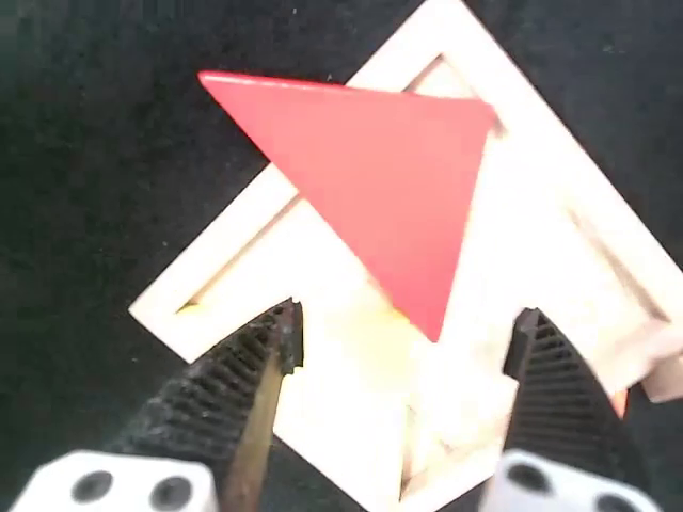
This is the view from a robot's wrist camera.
Which one is more distant from the lens: the spot at pixel x=565, y=121 or the spot at pixel x=42, y=411? Answer in a sentence.
Looking at the spot at pixel x=565, y=121 and the spot at pixel x=42, y=411, the one further back is the spot at pixel x=42, y=411.
As seen in the photo, which lies farther from the camera: the spot at pixel x=91, y=408 or the spot at pixel x=518, y=35? Answer in a sentence.
Seen from the camera, of the spot at pixel x=91, y=408 and the spot at pixel x=518, y=35 the further one is the spot at pixel x=91, y=408.
The spot at pixel x=42, y=411 and the spot at pixel x=132, y=218: distance? Answer in a sentence.
The Euclidean distance from the spot at pixel x=42, y=411 to the spot at pixel x=132, y=218 measures 7.6 centimetres.
Measure the straight-line distance from the spot at pixel x=565, y=121 to the spot at pixel x=91, y=408. Answer in a sentence.
distance from the spot at pixel x=565, y=121 to the spot at pixel x=91, y=408 is roughly 16.6 centimetres
what is distance of the spot at pixel x=459, y=452 to the camera
Answer in a sentence.
The camera's distance to the spot at pixel x=459, y=452 comes out to 16.5 centimetres.
What's the distance to the spot at pixel x=472, y=69 from the camera position? Answer in a sentence.
From the lens, the spot at pixel x=472, y=69 is about 12.1 centimetres away.
Camera distance of the spot at pixel x=132, y=218? Answer in a sentence.
Seen from the camera, the spot at pixel x=132, y=218 lies at a depth of 13.4 centimetres.
how far is the spot at pixel x=472, y=69 from the spot at pixel x=518, y=35 in real life
Answer in a sentence.
Measured in 3D, the distance from the spot at pixel x=518, y=35 to the spot at pixel x=472, y=69 is 1.4 centimetres.
